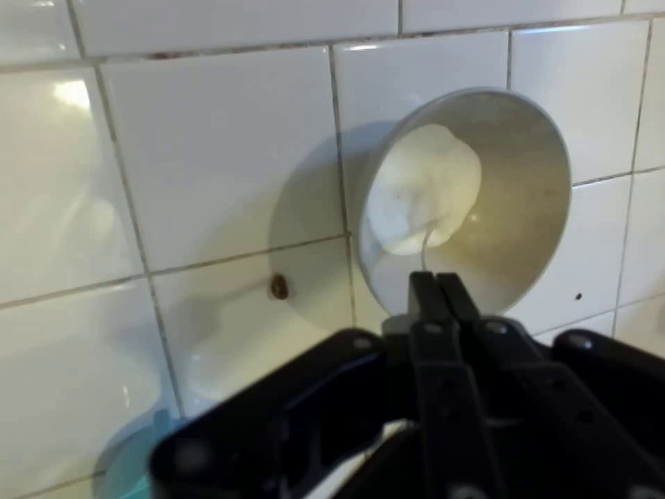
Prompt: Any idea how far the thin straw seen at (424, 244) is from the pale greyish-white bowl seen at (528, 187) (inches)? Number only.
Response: 2.8

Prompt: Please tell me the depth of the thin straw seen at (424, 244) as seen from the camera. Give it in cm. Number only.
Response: 32.2

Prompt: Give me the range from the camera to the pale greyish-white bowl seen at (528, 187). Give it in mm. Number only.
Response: 295

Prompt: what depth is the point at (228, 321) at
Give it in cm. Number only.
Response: 28.9

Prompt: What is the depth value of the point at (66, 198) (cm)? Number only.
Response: 24.1

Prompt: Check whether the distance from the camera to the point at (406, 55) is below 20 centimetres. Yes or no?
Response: no

